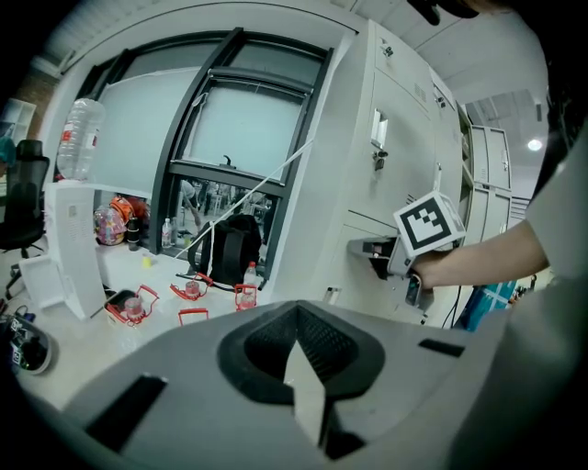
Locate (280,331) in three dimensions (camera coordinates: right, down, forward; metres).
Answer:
(-0.009, 0.068, 0.083)

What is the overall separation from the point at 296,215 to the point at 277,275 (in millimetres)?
320

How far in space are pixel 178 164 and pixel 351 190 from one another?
1.128 m

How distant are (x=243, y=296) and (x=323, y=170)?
60.3cm

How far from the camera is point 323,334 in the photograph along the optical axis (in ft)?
0.245

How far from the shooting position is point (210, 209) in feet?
3.163

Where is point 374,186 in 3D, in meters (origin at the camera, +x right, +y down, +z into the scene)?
(0.181, -0.103, 0.277)

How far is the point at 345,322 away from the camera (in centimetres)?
7.2

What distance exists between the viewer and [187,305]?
47.6 centimetres

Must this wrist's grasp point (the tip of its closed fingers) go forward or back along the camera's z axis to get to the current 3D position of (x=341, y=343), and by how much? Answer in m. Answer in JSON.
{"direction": "back", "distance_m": 0.048}

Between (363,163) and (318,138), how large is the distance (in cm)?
37.3

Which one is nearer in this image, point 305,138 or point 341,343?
point 341,343

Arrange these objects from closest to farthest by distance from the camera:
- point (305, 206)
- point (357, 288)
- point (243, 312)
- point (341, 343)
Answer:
point (341, 343)
point (243, 312)
point (357, 288)
point (305, 206)

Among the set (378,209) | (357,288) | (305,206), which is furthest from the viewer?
(305,206)

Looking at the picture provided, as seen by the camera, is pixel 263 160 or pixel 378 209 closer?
pixel 378 209

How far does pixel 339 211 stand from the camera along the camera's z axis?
273 millimetres

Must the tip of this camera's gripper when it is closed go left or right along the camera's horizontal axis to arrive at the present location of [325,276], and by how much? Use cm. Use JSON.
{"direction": "right", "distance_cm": 6.4}

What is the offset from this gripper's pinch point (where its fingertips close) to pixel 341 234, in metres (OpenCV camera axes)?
(0.093, -0.049, 0.175)

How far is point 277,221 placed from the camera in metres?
0.987

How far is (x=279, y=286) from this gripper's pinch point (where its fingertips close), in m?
0.524

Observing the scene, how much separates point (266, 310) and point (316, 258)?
0.726 ft

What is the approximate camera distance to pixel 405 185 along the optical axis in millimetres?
294

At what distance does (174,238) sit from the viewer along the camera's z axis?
0.921 m

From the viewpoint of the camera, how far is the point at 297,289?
372 mm

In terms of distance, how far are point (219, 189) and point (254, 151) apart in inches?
15.17

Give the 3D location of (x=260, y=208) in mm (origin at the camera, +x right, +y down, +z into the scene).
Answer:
(-249, -177, 1005)

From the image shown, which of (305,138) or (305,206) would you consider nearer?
(305,206)
